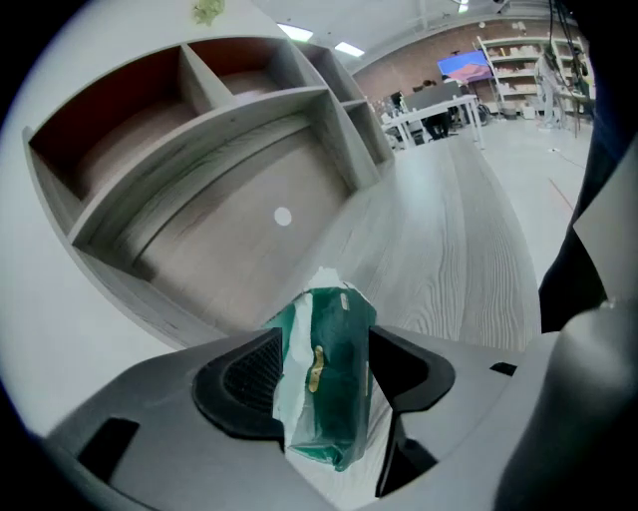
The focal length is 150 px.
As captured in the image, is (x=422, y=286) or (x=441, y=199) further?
(x=441, y=199)

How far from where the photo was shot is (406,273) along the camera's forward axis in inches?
7.87

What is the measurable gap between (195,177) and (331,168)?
0.41 meters

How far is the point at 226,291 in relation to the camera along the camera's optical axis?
0.941 feet

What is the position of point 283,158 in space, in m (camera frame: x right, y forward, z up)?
(-0.106, 0.365, 0.264)

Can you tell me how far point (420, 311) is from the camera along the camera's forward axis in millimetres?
155

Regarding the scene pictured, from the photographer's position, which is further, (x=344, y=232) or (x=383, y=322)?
(x=344, y=232)

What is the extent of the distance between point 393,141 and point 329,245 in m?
3.29

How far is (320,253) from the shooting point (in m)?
0.37

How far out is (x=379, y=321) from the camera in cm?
17.6

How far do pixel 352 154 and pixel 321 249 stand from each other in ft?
1.10

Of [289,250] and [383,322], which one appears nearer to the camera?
[383,322]

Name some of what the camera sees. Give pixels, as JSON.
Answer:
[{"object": "pack", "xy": [334, 379]}]

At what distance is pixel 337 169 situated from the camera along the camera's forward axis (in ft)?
1.65

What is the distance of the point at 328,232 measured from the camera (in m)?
0.42

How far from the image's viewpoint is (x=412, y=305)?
165mm

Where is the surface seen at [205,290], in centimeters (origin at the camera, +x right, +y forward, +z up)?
(-23.7, 25.8, -7.4)

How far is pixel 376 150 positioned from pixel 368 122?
0.13 meters
